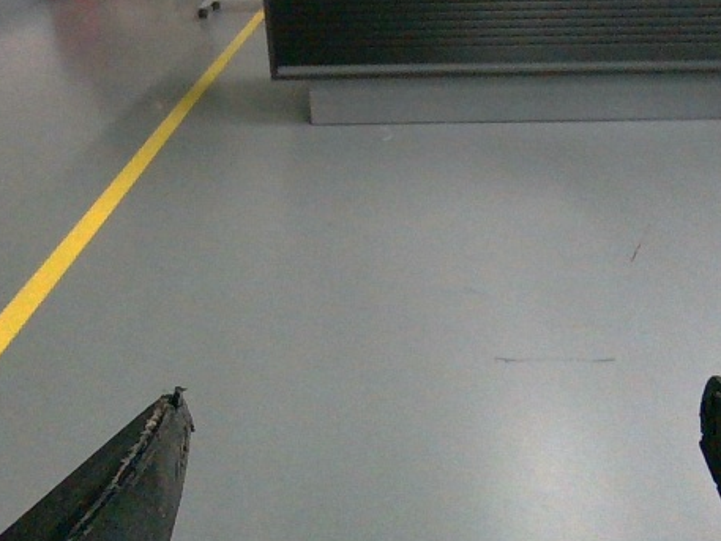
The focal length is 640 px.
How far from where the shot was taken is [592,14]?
1625 millimetres

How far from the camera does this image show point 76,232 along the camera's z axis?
135.1 cm

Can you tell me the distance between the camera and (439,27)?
1.653 meters

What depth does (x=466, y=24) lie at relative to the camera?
5.401 ft

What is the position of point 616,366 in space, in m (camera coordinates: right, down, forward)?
(0.395, 0.149, 0.961)

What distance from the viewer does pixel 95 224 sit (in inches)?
54.46

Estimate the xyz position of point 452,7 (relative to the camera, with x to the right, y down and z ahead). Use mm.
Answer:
(240, -692, 1625)

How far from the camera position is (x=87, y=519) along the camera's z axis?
74mm

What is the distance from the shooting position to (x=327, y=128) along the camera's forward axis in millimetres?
1844

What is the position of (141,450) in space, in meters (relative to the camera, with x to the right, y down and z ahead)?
(-0.029, 0.024, 0.085)

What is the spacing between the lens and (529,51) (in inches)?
66.11

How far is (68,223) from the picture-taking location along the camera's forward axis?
1.387m
